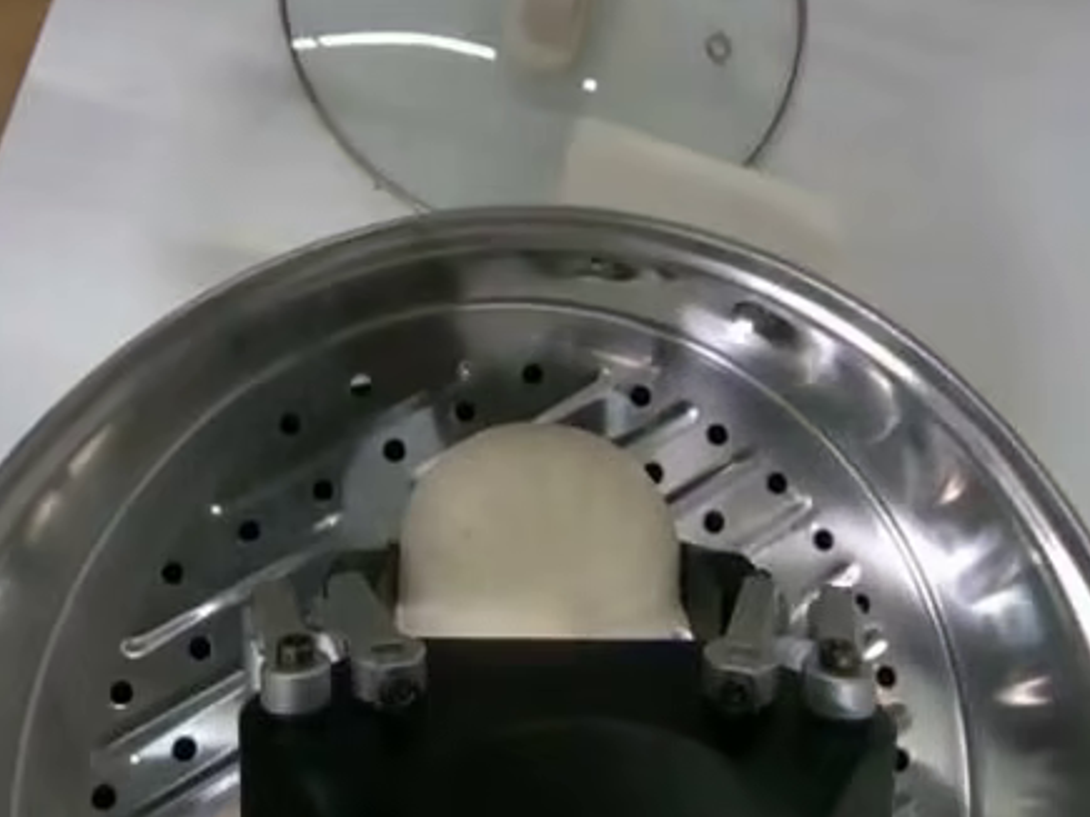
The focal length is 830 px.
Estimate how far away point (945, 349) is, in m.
0.442
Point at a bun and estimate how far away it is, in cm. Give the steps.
Location: (529, 542)
Edges: (402, 531), (675, 531)
Size in pixels = 675 - 402 = 273 px
Physical size ~ 7.7 cm
Depth = focal length * physical size / size in pixels = 830 * 7.7 / 273 = 23.4 cm
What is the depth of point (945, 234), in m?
0.453
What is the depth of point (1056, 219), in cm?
46.3
